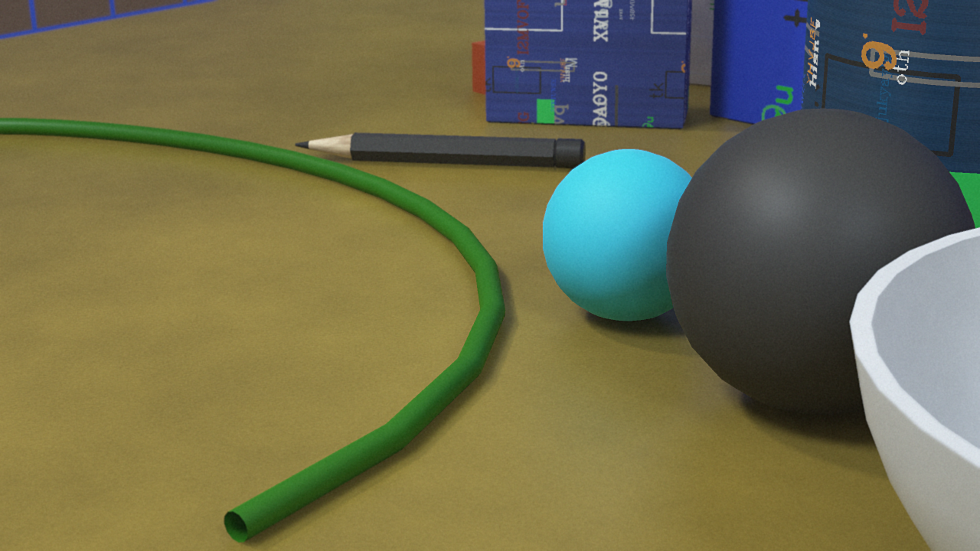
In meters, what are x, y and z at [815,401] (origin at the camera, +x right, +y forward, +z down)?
(0.062, 0.275, 0.024)

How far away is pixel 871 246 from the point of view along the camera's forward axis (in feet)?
0.850

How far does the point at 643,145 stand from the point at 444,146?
0.229 ft

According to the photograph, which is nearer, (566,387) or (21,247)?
(566,387)

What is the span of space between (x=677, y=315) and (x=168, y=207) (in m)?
0.195

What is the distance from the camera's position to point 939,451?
0.177 meters

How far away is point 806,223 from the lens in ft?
0.855

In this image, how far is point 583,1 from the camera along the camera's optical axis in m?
0.495

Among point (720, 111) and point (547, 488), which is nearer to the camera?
point (547, 488)

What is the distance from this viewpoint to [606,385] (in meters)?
0.308

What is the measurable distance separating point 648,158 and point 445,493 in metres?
0.102

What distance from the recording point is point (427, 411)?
287 millimetres

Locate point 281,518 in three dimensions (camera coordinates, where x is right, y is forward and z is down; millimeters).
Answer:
(-37, 254, 43)

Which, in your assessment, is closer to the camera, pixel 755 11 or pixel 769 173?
pixel 769 173

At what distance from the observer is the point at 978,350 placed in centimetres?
24.7

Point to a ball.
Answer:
(615, 233)

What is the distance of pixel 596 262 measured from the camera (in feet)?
1.053

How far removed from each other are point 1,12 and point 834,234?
0.583m
